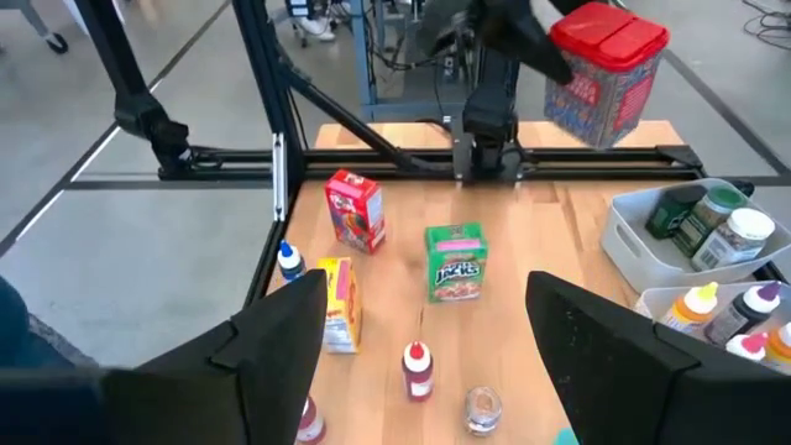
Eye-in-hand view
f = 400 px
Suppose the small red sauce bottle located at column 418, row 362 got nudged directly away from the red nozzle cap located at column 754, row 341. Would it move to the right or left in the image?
Left

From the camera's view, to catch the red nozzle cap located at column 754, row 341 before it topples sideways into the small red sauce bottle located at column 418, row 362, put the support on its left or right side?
Left

